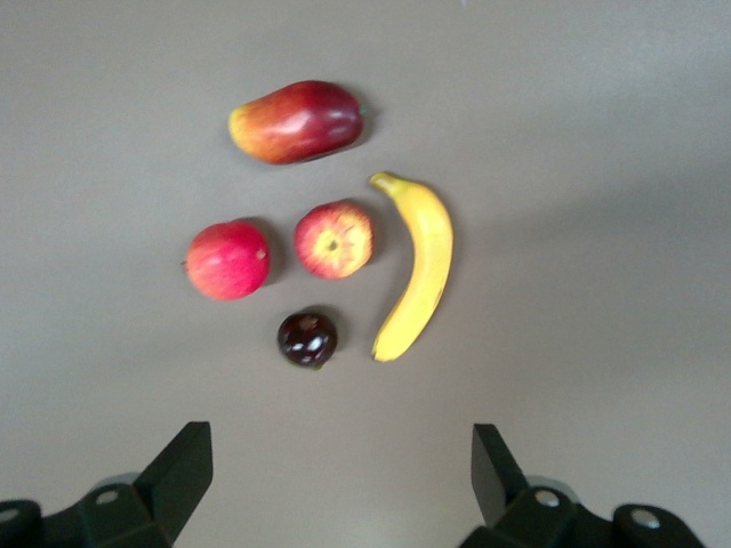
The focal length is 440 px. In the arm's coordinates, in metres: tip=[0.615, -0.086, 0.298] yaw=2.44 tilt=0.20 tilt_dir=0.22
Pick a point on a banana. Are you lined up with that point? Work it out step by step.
Banana: at (417, 268)
Where the gripper would land: (394, 266)
Gap right in the image ≈ 0.025 m
Gap up in the image ≈ 0.005 m
Image right, in the arm's axes = (cos(yaw), sin(yaw)) = (cos(2.44), sin(2.44)) = (-0.764, 0.645)
Image up, in the arm's axes = (-sin(yaw), cos(yaw)) = (-0.645, -0.764)
Move = gap right · image right + gap up · image up = 0.025 · (-0.764, 0.645) + 0.005 · (-0.645, -0.764) = (-0.022, 0.012) m
Goal = tip + move = (0.615, -0.086) + (-0.022, 0.012) = (0.593, -0.074) m
Distance to move = √((-0.022)² + 0.012²) = 0.025 m
Lined up (within 0.02 m)? 0.025 ≥ 0.02, so no
